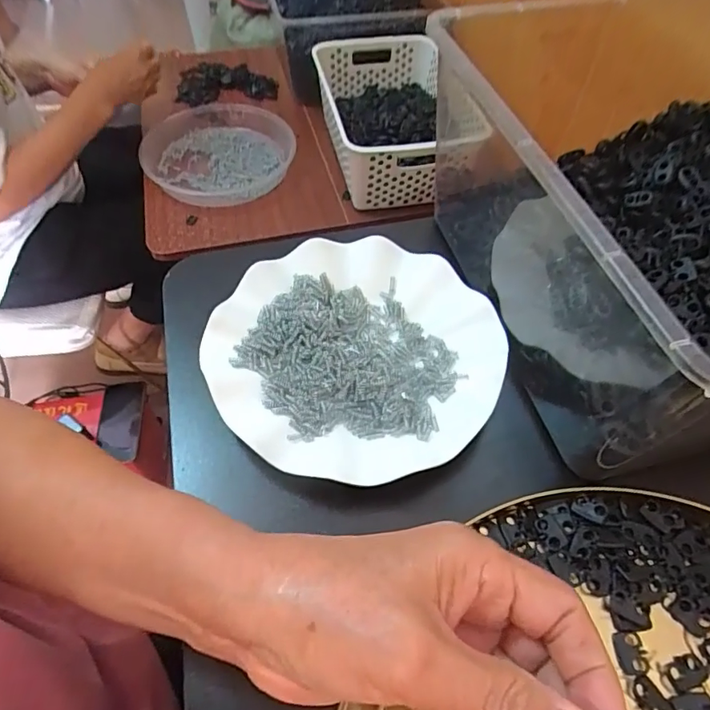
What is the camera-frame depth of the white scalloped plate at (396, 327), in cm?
32.4
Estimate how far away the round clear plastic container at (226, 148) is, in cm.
79.9
